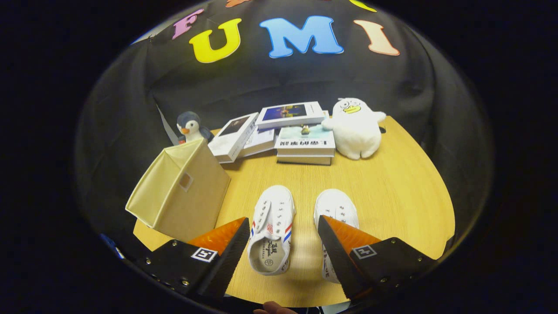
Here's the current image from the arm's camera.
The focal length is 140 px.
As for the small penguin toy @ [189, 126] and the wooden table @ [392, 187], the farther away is the small penguin toy.
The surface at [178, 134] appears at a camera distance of 886mm.
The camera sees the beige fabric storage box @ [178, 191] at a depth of 213mm.
